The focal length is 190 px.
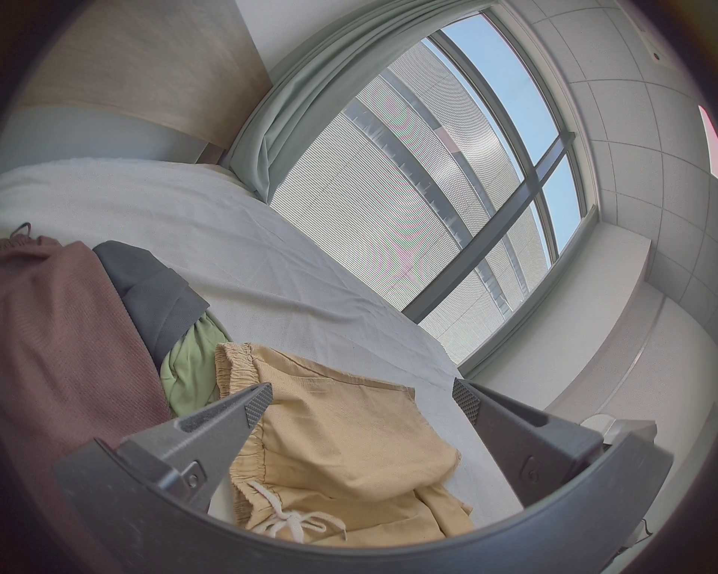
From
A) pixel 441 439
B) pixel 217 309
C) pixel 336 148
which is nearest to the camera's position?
pixel 217 309

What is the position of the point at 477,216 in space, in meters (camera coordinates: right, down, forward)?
(0.913, -0.545, 1.295)

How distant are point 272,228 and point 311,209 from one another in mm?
404

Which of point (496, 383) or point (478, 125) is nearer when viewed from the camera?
point (478, 125)

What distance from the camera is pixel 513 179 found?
1.213 metres

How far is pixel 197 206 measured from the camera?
1.202 ft

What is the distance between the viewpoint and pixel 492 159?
109.6 cm

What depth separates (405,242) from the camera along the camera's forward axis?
49.32 inches

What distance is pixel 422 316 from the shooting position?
1.445 meters

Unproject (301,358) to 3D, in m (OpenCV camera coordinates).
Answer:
(-0.084, 0.105, 0.270)

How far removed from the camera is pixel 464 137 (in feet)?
3.249

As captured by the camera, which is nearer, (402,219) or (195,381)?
(195,381)

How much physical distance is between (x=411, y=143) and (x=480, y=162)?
0.578 m

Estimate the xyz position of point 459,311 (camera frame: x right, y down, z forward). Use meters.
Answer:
(0.854, 0.206, 1.521)

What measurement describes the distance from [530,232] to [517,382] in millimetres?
1396

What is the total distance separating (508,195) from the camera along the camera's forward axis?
4.188 ft

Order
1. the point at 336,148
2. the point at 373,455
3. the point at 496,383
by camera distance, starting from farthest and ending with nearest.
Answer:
the point at 496,383 > the point at 336,148 > the point at 373,455

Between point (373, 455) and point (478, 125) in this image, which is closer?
point (373, 455)

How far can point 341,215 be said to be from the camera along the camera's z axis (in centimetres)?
107.3

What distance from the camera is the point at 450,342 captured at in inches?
65.42

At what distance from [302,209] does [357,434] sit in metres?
1.045

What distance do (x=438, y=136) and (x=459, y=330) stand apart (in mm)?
1540

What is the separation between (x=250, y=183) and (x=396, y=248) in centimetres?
92.6
